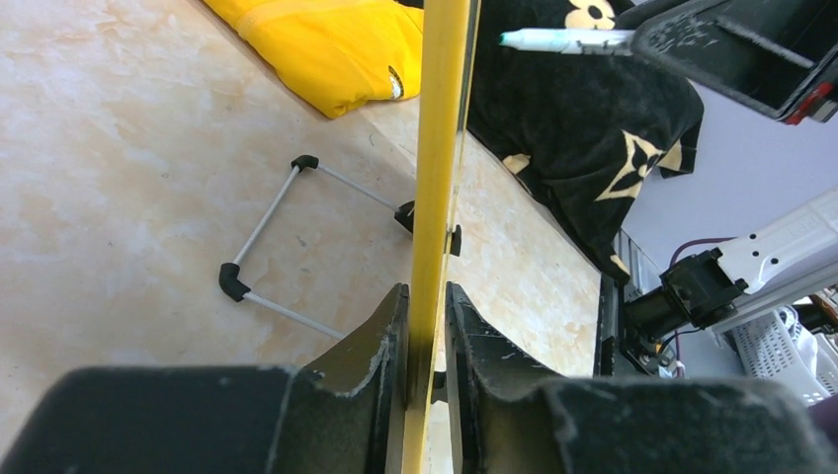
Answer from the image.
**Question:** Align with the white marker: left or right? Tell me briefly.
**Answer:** To reach the white marker, the hand has to go right.

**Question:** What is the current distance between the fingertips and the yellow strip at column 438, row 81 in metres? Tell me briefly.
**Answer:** Straight-line range from the fingertips to the yellow strip at column 438, row 81: 0.08m.

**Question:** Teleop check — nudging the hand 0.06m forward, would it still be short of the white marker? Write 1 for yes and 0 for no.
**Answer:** 1

